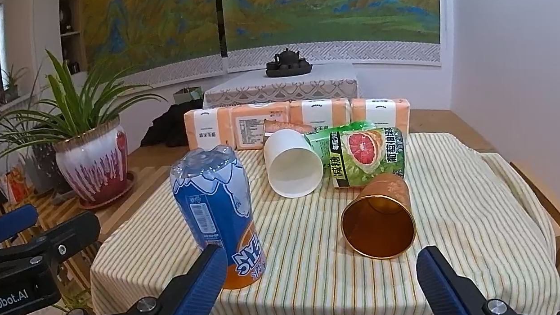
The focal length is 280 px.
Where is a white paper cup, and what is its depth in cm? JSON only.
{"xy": [292, 167], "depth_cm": 36.7}
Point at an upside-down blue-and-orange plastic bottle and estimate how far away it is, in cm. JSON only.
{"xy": [220, 212], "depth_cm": 20.4}
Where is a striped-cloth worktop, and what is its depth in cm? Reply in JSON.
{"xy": [319, 287], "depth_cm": 24.5}
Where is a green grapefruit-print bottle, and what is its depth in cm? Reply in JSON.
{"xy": [364, 153], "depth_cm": 34.7}
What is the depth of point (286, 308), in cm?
22.8
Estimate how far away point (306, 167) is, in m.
0.374
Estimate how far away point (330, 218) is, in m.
0.338
